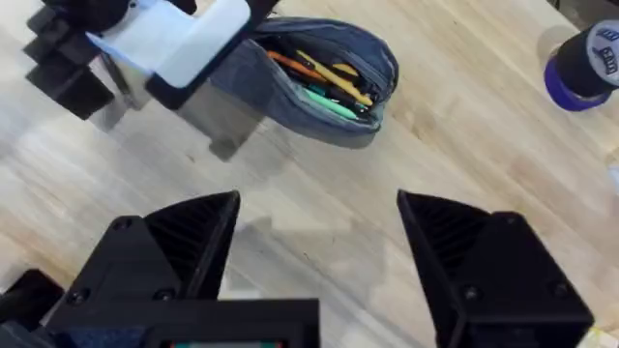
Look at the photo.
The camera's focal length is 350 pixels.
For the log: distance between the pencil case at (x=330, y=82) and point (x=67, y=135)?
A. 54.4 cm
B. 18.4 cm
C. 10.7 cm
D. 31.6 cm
D
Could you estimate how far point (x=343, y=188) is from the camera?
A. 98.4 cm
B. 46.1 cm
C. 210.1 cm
B
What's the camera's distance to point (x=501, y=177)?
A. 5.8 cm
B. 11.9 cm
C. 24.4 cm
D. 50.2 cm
D
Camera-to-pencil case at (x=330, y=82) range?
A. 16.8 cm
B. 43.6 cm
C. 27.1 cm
B
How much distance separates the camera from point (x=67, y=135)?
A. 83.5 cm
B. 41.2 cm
B
